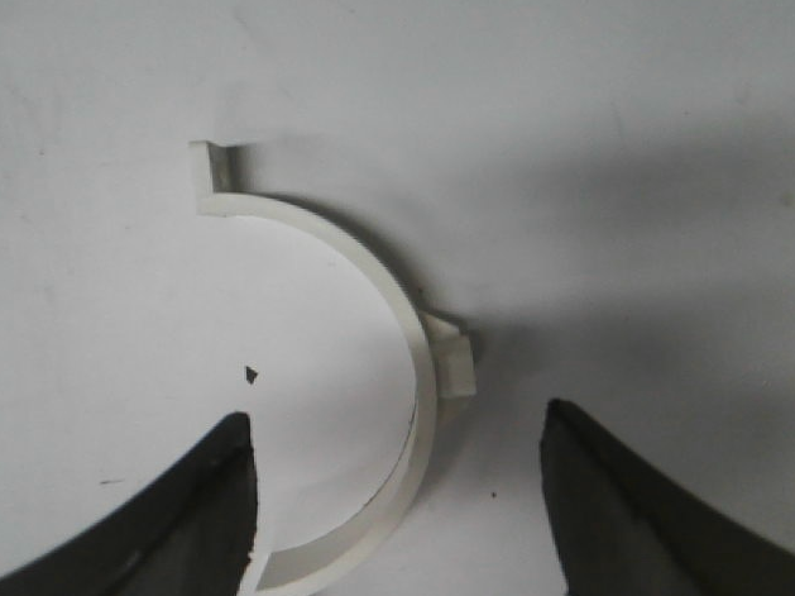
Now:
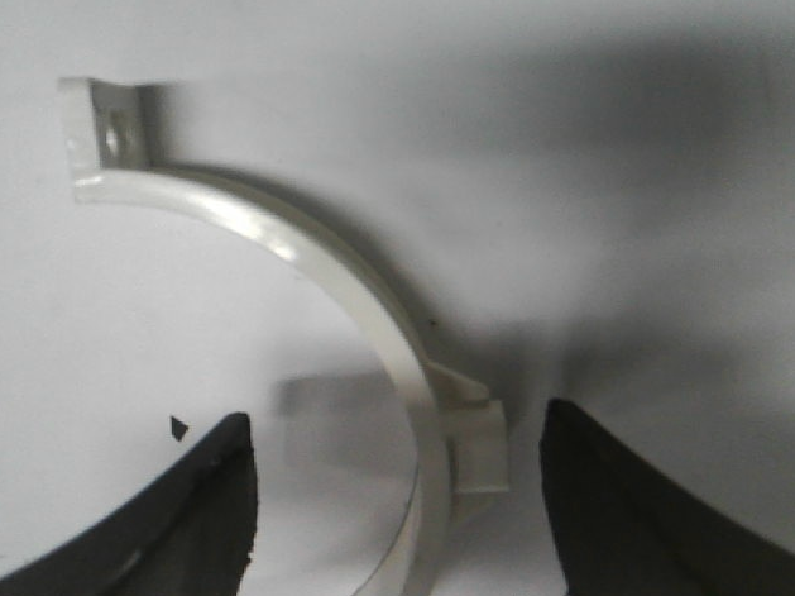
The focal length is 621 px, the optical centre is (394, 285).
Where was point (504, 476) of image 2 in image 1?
[473, 383]
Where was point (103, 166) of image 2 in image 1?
[215, 192]
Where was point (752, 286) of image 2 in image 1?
[629, 256]
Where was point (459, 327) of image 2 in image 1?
[438, 293]
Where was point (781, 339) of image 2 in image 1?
[654, 291]
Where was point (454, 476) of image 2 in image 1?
[439, 384]
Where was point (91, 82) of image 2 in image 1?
[207, 143]
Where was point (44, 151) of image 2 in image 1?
[166, 191]
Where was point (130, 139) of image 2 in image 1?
[225, 179]
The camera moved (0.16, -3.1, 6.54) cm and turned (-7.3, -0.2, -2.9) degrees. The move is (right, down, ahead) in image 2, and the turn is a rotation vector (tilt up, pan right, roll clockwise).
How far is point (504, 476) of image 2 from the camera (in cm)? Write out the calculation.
Same point in image 1: (473, 383)
Lens distortion: small
Corrected for the turn = (473, 383) rotated by (7.3, 0.2, 2.9) degrees = (471, 307)
Parallax in y = 307 - 476 = -169 px
Pixels from centre = 307 - 285 = 22 px
Depth = (focal length × move down - pixels from centre × move ahead) / parallax = (621 × (-3.1) - 22 × 6.54) / (-169) = (-1925.1 - 143.88) / (-169) = -2068.98 / (-169) = 12.2 cm
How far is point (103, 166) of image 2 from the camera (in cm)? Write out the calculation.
Same point in image 1: (215, 192)
Lens distortion: small
Corrected for the turn = (215, 192) rotated by (7.3, 0.2, 2.9) degrees = (219, 100)
Parallax in x = 219 - 103 = 116 px
Pixels from centre = 219 - 394 = -175 px
Depth = (focal length × move right - pixels from centre × move ahead) / parallax = (621 × 0.16 - (-175) × 6.54) / 116 = (99.36 - (-1144.5)) / 116 = 1243.86 / 116 = 10.7 cm
